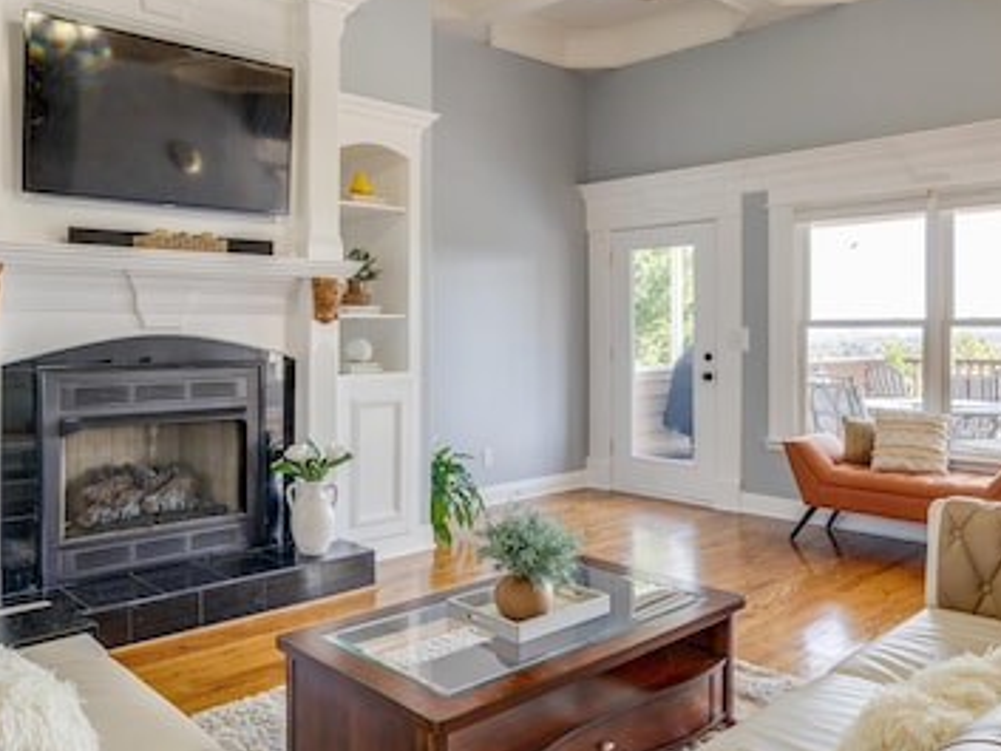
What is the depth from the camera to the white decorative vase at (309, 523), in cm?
414.1
